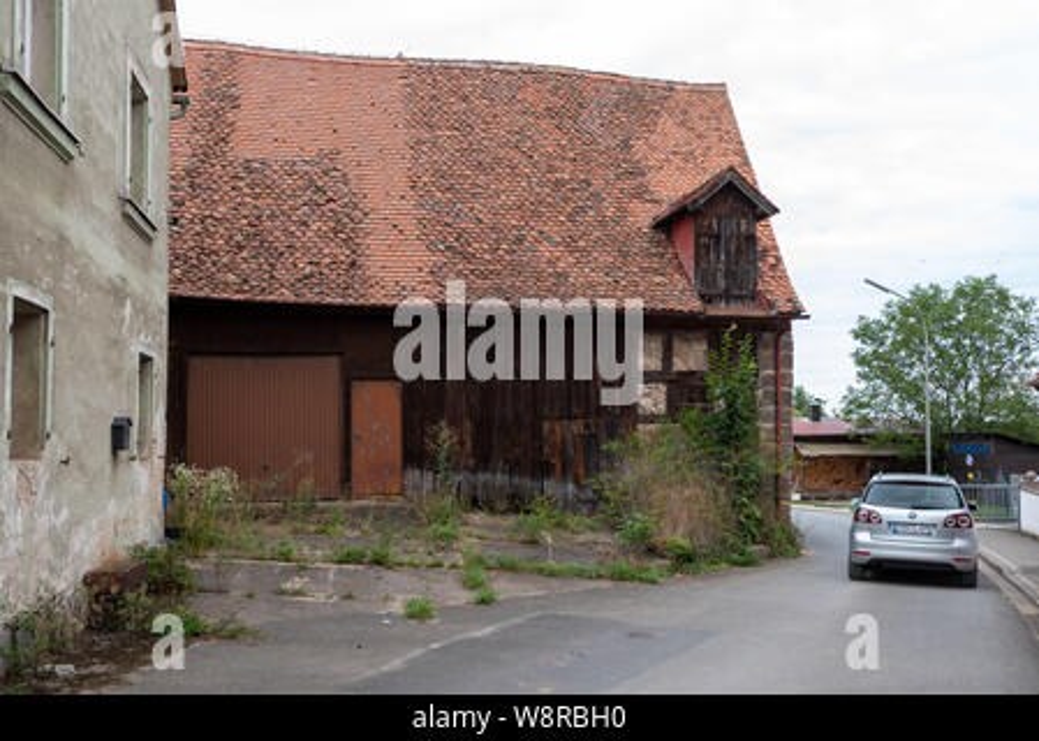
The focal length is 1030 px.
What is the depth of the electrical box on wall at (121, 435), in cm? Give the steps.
Edge pixels: (121, 416), (121, 453)
Actual size ≈ 36.0 cm
Size in the image = 453 − 416 = 37 px
Distance = focal length × actual size ÷ size in the image = 1030 × 36.0 ÷ 37 = 1002.2 cm
